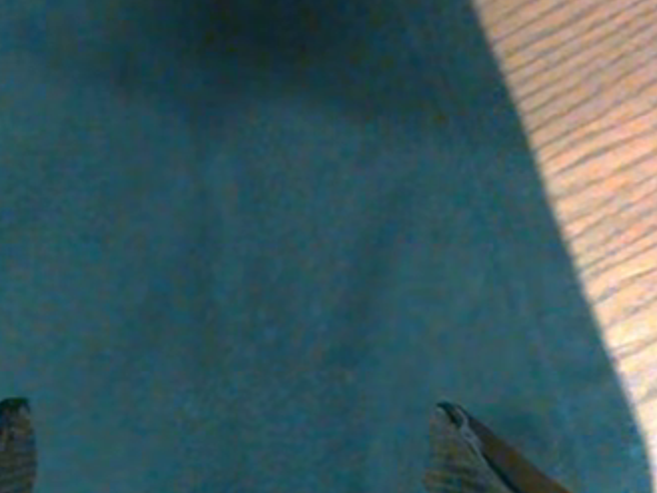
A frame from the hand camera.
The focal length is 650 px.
> distance camera pixel x=192, y=102
(in inches)
about 6.9 inches
> Looking at this photo, what's the depth of pixel x=650, y=84, in inches?
about 7.2 inches
> Work out how far pixel x=648, y=28 is from pixel x=228, y=262. (in inches)
about 5.0 inches
> How far into the scene is pixel x=648, y=28, counting from the camera, in inches?
about 7.1 inches
> Taking 4.2 inches as the threshold, is pixel x=488, y=240 beyond it from the camera?
yep
